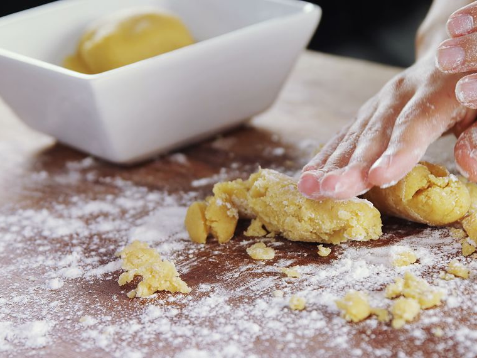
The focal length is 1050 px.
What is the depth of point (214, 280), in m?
0.69
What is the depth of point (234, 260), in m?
0.71
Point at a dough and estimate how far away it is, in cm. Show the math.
Location: (287, 211)
Opposite edges: (191, 205), (380, 223)
Size in the image = sqrt((380 - 191)**2 + (223 - 205)**2) = 190 px
Real size ~ 13.0 cm
Distance from the camera = focal length * real size / size in the image = 1050 * 13.0 / 190 = 71.8 cm
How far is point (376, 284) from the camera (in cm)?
66.6
